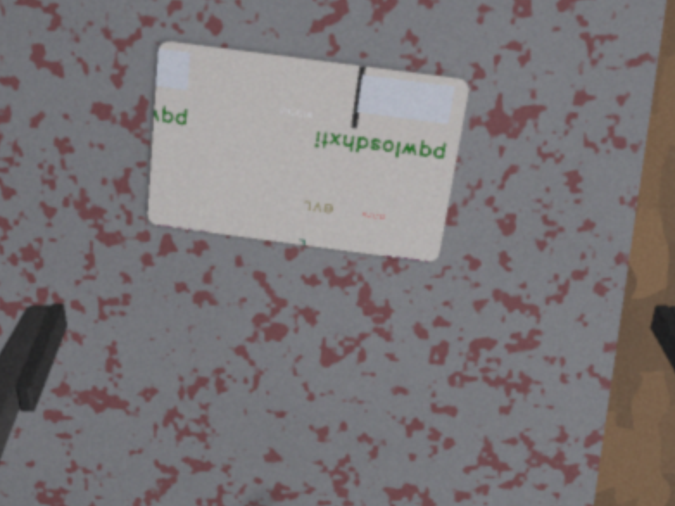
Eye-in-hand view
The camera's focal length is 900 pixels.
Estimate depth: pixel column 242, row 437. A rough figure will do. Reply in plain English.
It's about 0.29 metres away.
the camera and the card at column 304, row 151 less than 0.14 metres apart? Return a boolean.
false
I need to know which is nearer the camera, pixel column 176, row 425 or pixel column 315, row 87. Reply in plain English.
Pixel column 315, row 87 is closer.
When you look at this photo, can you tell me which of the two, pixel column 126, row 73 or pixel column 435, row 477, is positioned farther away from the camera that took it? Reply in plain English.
Pixel column 435, row 477 is the farther one.
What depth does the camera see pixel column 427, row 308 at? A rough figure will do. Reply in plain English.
Its depth is about 0.27 metres.
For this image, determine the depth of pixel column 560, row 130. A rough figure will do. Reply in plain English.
That's 0.25 metres.
